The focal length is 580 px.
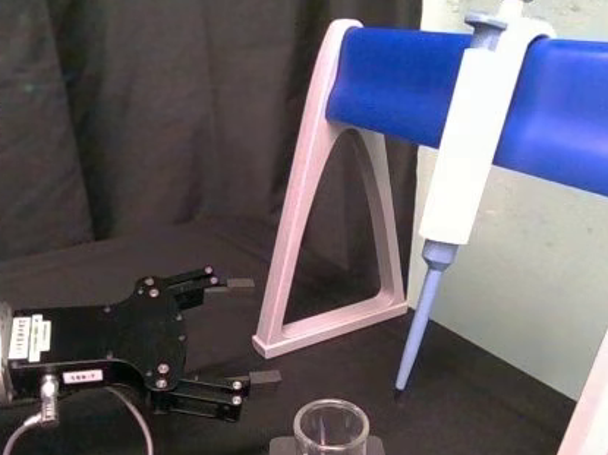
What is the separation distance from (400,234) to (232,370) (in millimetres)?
486

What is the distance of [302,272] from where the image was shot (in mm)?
658

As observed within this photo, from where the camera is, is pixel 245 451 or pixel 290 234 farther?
pixel 290 234

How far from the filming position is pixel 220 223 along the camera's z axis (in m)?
0.809

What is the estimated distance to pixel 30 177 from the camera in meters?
0.673

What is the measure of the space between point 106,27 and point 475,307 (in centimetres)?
65.9

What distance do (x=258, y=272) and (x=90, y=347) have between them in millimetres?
357

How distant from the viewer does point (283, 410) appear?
0.437 metres

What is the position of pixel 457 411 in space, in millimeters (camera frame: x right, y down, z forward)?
(119, 143, 440)

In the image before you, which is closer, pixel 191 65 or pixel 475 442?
pixel 475 442

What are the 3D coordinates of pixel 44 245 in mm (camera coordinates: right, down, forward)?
(-325, 22, 708)

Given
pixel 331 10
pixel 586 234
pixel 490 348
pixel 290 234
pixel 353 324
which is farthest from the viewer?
pixel 490 348

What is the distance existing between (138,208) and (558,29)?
567mm

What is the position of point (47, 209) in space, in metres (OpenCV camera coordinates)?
(-0.313, -0.021, 0.695)

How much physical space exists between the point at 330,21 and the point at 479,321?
1.647ft

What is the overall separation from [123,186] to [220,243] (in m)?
0.149

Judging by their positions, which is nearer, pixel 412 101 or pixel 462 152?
pixel 462 152

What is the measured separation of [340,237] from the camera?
933mm

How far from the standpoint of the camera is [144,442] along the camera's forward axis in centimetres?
39.8

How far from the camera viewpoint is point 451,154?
0.316 m

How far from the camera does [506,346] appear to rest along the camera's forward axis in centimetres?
88.0

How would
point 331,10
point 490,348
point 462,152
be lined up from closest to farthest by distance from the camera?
point 462,152 < point 331,10 < point 490,348

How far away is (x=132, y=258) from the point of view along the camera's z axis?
69.9cm
